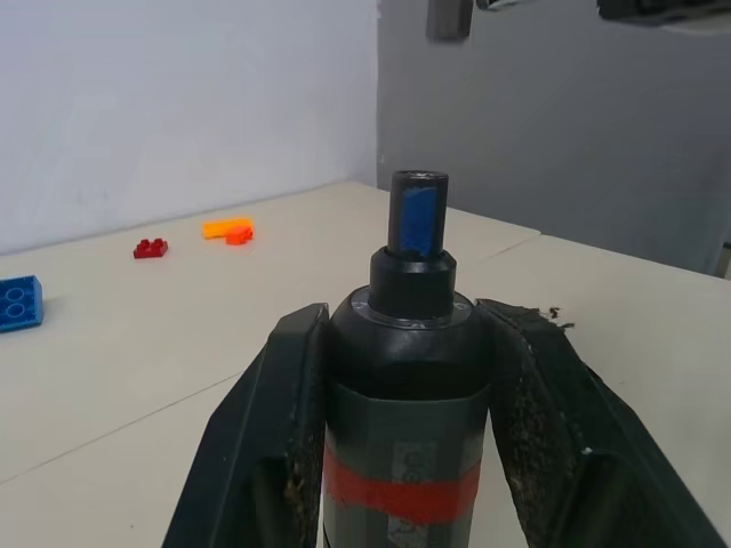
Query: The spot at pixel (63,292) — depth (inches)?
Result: 17.4in
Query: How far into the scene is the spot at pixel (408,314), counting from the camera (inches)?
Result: 3.1in
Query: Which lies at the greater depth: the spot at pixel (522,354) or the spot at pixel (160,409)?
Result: the spot at pixel (160,409)
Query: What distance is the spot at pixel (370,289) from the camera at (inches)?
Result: 3.3in
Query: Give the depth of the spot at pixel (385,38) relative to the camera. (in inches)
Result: 31.3in
